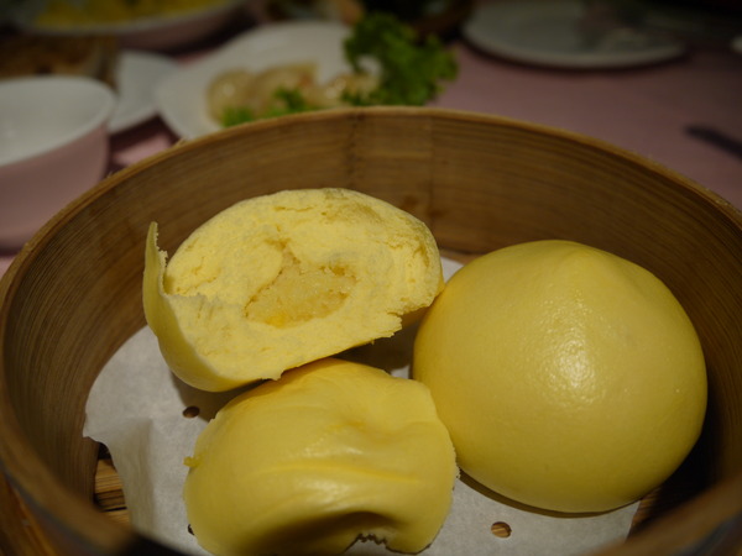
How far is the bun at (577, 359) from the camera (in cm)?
14.3
